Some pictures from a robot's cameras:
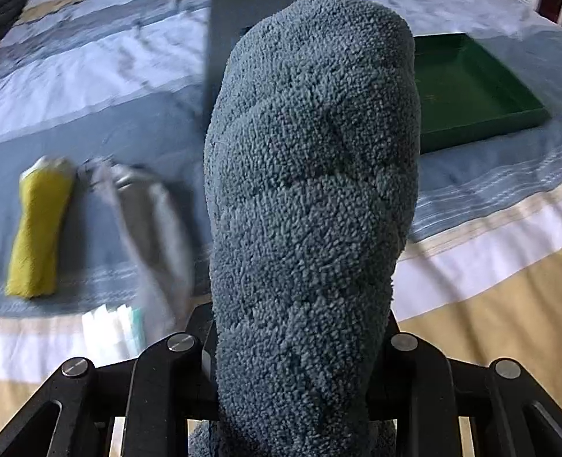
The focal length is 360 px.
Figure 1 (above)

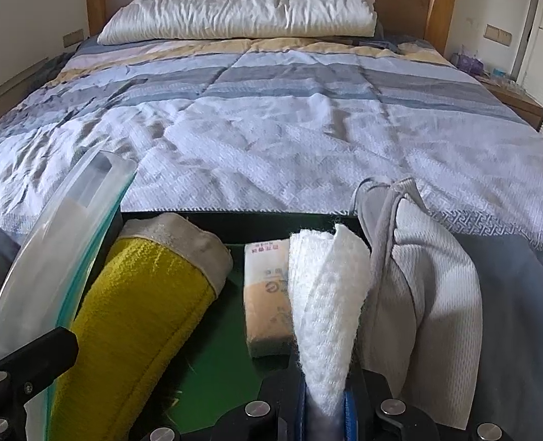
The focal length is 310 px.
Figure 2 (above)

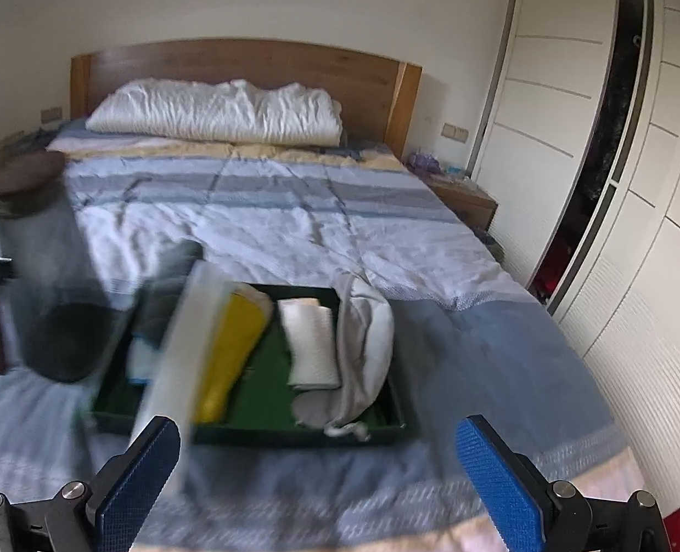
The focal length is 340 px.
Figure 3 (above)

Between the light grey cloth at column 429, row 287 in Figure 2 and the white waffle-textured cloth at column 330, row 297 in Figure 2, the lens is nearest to the white waffle-textured cloth.
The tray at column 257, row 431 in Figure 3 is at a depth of 29 centimetres.
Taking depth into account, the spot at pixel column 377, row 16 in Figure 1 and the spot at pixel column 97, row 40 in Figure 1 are 84 centimetres apart.
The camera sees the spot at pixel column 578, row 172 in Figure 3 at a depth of 121 centimetres.
